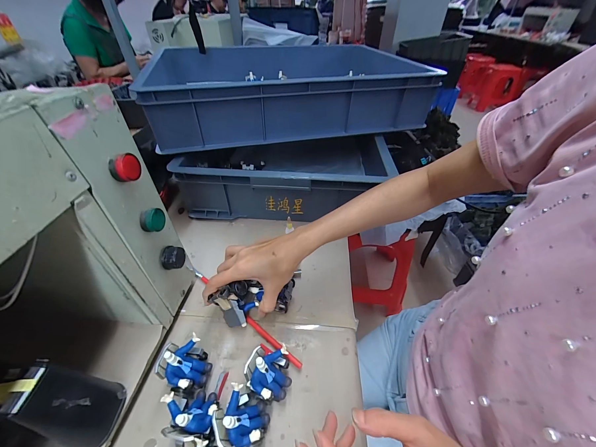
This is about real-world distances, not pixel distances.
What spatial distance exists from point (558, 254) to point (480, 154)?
4.97 inches

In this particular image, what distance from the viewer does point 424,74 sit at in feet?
1.677

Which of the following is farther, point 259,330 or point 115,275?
point 259,330

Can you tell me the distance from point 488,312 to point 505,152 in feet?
0.498

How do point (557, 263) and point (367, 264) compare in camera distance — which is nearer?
point (557, 263)

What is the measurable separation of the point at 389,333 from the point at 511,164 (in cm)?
36.5

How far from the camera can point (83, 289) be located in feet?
1.048

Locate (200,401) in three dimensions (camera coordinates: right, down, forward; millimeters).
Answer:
(-108, 198, 283)

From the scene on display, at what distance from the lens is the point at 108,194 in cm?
24.6

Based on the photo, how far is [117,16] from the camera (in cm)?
110.8

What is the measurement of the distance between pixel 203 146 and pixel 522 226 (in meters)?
0.494

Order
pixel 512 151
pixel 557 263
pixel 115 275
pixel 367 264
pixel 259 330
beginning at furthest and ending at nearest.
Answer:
pixel 367 264, pixel 259 330, pixel 115 275, pixel 512 151, pixel 557 263

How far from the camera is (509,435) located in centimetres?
20.3

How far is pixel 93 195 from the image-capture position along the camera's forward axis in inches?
9.14

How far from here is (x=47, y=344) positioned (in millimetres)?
289

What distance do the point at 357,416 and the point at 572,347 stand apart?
6.25 inches

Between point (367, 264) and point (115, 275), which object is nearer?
point (115, 275)

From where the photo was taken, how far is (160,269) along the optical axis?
32.7 cm

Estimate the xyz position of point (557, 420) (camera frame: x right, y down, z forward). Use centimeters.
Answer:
(17.0, 12.9, 16.7)

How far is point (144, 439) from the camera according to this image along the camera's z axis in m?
0.273

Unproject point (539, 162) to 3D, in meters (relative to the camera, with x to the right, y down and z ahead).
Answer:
(0.209, -0.052, 0.220)

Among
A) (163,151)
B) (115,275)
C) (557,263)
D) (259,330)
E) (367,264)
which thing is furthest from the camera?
(367,264)

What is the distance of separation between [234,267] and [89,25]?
91.34 inches
